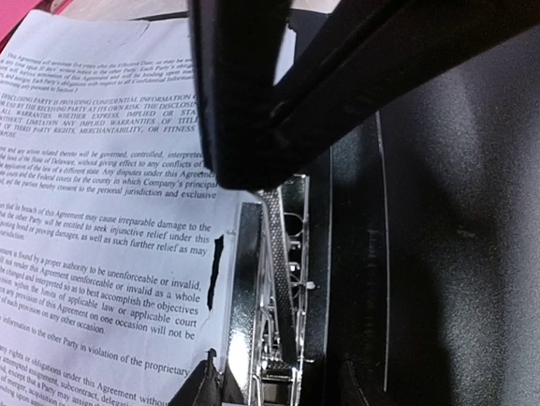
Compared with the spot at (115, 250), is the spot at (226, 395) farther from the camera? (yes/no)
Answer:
No
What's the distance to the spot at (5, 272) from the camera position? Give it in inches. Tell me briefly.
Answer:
Its depth is about 4.4 inches.
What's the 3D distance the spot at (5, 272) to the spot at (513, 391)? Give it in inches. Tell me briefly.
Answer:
About 8.3 inches apart.
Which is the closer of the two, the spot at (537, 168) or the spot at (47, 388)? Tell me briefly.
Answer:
I'd say the spot at (47, 388).
